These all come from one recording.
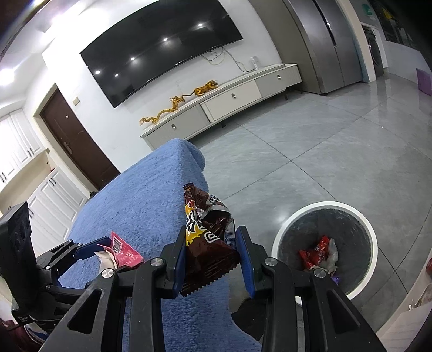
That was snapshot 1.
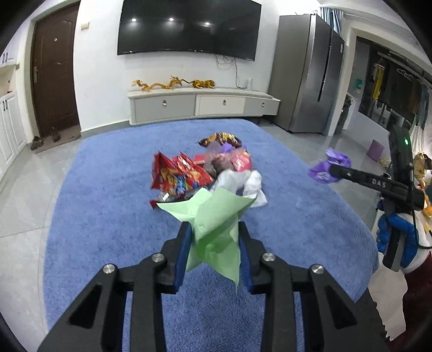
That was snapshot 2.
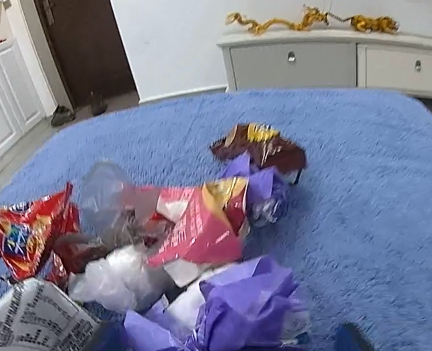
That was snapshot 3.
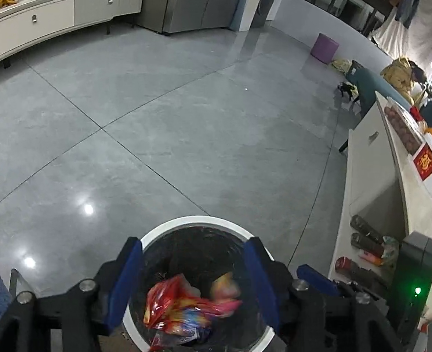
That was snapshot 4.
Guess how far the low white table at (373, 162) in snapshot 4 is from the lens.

662mm

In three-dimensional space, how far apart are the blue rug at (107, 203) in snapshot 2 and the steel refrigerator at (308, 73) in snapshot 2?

2197mm

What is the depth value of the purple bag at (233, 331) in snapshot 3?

91mm

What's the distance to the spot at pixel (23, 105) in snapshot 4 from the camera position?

695mm

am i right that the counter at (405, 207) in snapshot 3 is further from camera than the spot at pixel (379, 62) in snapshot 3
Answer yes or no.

no

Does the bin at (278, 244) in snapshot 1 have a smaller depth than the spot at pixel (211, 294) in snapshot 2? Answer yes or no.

no

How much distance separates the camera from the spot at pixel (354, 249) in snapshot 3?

164mm

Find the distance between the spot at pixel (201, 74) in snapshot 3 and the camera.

1740mm

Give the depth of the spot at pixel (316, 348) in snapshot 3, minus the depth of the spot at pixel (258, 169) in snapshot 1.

-839mm

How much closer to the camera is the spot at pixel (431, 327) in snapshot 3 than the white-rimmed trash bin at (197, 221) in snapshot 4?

240mm

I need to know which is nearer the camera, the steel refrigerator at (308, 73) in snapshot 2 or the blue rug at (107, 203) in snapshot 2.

the blue rug

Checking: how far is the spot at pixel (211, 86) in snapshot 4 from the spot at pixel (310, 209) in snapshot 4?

788mm

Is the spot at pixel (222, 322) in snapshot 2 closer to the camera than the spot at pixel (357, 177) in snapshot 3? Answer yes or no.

yes

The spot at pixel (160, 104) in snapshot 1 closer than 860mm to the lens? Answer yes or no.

no

